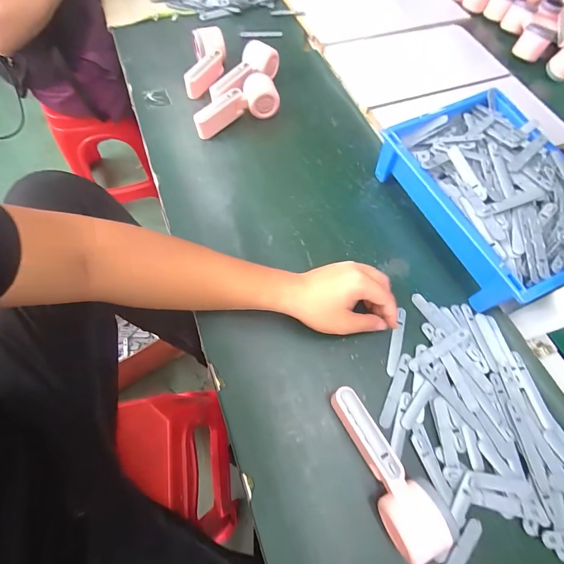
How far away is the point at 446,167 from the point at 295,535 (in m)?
0.495

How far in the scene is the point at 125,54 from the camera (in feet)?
2.246

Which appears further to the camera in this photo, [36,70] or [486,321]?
[36,70]

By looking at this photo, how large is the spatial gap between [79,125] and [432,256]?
113.6 cm

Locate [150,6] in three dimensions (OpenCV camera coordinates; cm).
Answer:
(-31.6, -66.3, 75.2)

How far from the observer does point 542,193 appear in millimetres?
412

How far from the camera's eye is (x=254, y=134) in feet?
1.945

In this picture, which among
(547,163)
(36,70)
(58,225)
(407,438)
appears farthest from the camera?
(36,70)

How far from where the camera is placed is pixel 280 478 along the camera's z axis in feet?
1.136

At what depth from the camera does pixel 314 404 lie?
381mm

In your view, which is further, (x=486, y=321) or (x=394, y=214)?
(x=394, y=214)

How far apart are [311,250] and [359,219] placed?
0.099 metres

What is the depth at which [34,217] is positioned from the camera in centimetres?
28.7

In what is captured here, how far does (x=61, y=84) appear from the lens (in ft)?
2.960

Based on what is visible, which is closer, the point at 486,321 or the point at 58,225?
the point at 58,225

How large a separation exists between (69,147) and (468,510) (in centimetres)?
141.0

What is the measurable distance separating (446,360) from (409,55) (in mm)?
668

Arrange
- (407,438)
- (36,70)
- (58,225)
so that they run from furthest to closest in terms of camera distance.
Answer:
(36,70) > (407,438) > (58,225)

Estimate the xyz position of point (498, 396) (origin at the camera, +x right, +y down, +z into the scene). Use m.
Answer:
(0.269, 0.142, 0.388)

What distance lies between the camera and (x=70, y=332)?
444mm

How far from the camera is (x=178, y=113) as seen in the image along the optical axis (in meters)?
0.598

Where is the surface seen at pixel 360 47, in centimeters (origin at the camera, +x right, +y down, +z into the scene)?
(17.1, -51.3, 68.5)

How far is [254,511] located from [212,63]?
0.722 metres
